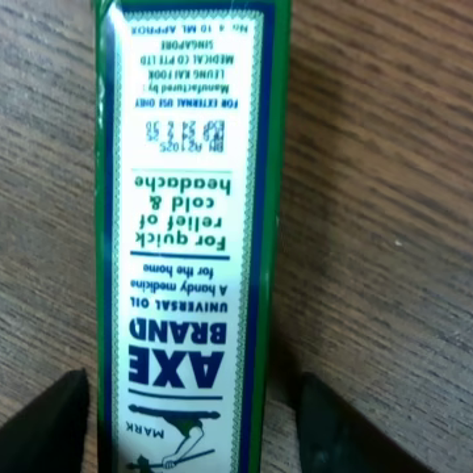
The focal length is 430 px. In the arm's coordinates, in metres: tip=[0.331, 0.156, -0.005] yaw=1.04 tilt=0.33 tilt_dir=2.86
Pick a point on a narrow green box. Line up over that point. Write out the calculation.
Narrow green box: at (193, 53)
Spot straight below the gripper: (190, 391)
Offset right in the picture ≈ 0.002 m
Offset up in the picture ≈ 0.065 m
Picture right, in the arm's axes = (cos(yaw), sin(yaw)) = (cos(1.04), sin(1.04)) = (0.506, 0.862)
Picture up, in the arm's axes = (-sin(yaw), cos(yaw)) = (-0.862, 0.506)
Move = offset right · picture right + offset up · picture up = 0.002 · (0.506, 0.862) + 0.065 · (-0.862, 0.506) = (-0.055, 0.035) m
New position = tip + move = (0.331, 0.156) + (-0.055, 0.035) = (0.276, 0.191) m
Distance to move = √((-0.055)² + 0.035²) = 0.065 m
Lined up already (within 0.02 m)? 0.065 ≥ 0.02, so no
